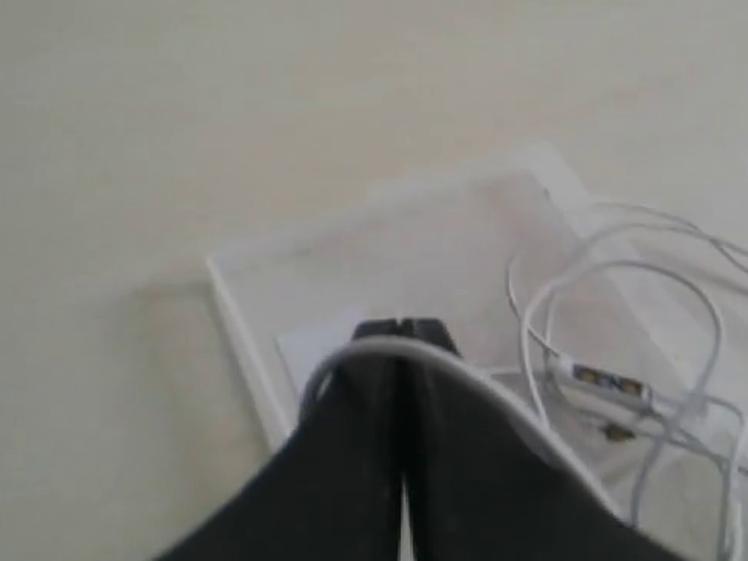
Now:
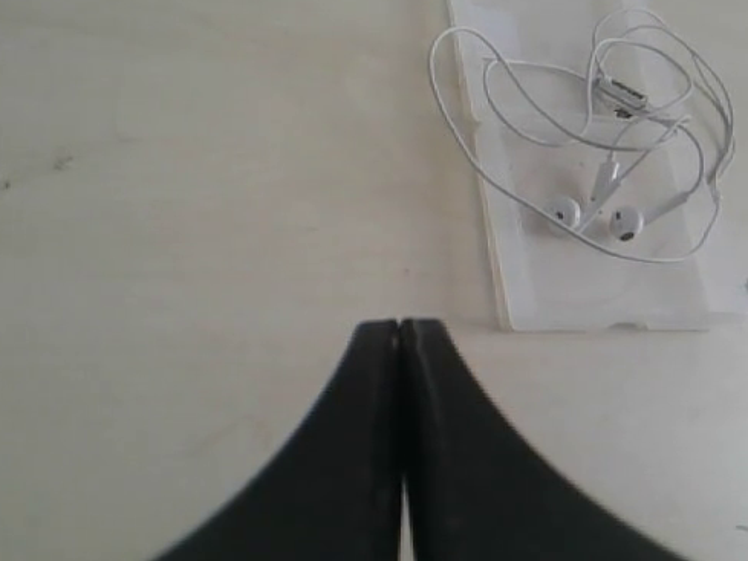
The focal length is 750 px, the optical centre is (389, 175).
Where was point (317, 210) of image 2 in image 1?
out of view
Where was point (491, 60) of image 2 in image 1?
hidden
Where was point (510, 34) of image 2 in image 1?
hidden
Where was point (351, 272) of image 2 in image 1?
out of view
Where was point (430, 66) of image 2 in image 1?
hidden
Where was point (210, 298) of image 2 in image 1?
out of view
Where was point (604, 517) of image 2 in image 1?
on the gripper
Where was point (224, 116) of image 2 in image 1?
out of view
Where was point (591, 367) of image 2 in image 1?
out of view
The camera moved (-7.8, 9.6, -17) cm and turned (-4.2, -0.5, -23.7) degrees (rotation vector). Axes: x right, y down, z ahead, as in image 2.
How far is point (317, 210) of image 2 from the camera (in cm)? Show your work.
Same point in image 1: out of view, so can't triangulate
Estimated depth ~ 29.0 cm
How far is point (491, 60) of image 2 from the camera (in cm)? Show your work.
Same point in image 1: hidden, so can't triangulate
Estimated depth ~ 35.9 cm
